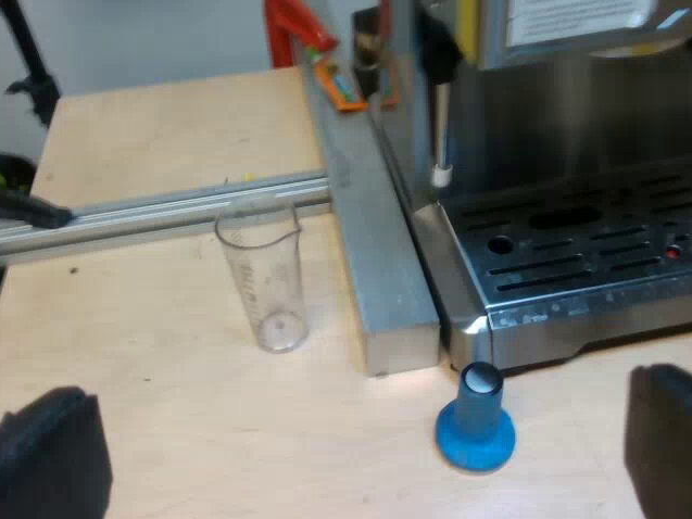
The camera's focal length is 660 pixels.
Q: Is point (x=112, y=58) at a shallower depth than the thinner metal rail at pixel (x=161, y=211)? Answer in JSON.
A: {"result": false}
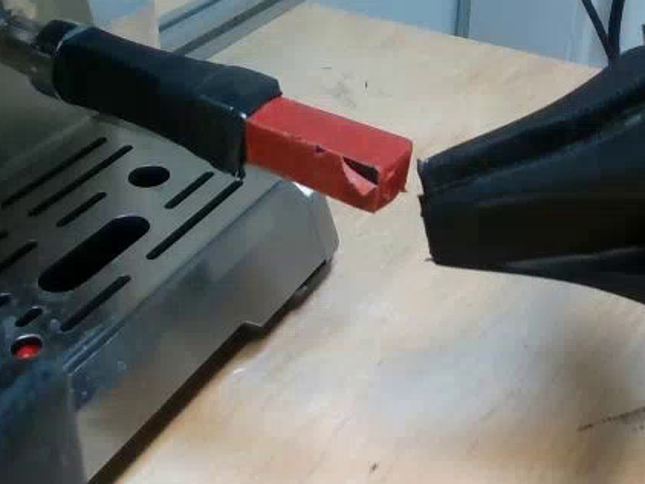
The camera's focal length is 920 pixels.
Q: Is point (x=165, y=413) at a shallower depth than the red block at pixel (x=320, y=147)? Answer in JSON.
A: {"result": false}
